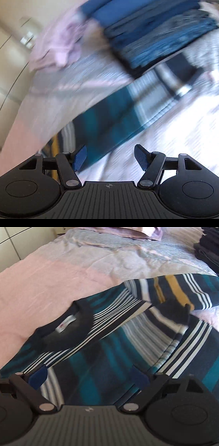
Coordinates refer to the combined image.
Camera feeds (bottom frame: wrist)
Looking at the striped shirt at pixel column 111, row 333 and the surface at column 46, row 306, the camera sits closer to the striped shirt at pixel column 111, row 333.
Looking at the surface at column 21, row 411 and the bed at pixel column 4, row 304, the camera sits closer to the surface at column 21, row 411.
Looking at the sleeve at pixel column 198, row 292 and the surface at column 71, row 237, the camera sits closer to the sleeve at pixel column 198, row 292.
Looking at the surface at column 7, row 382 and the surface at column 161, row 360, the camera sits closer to the surface at column 7, row 382.
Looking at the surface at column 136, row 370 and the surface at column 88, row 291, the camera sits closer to the surface at column 136, row 370.
